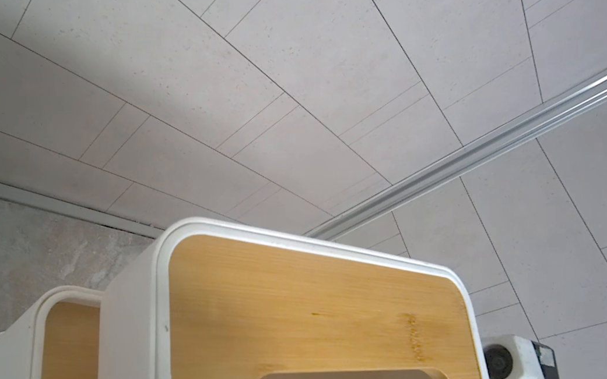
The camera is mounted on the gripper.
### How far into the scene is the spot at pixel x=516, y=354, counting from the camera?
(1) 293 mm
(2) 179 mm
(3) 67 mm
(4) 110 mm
(1) 293 mm

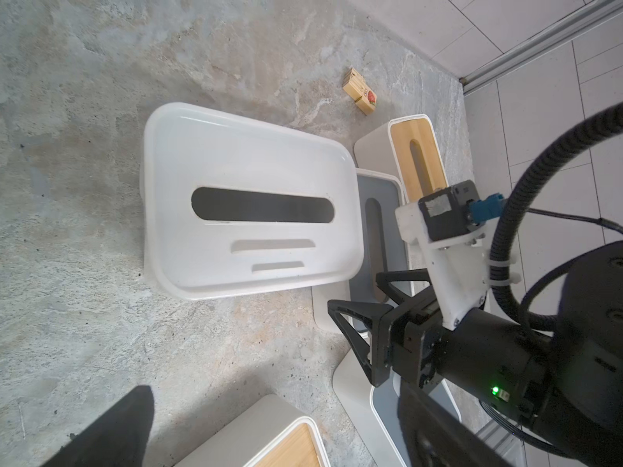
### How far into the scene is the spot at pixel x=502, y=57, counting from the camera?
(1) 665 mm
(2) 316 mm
(1) 665 mm

